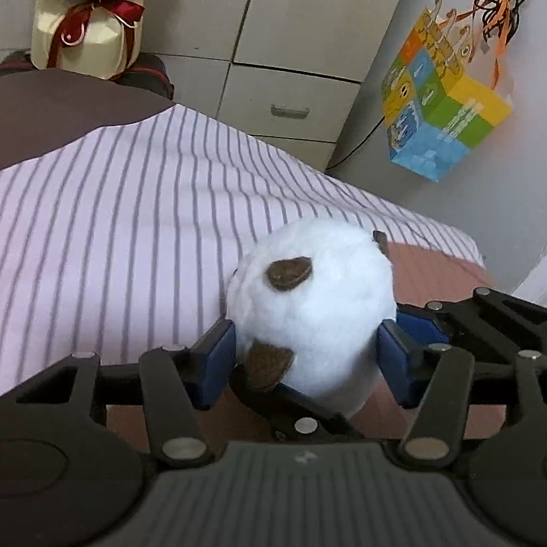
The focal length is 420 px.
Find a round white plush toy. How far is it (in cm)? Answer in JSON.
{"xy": [320, 300], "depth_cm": 13.8}
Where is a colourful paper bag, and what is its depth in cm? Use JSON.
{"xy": [448, 111], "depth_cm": 57.8}
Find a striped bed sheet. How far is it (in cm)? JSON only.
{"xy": [104, 234], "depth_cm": 21.5}
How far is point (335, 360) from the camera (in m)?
0.140
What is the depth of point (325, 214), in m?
0.304
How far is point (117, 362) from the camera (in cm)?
17.1
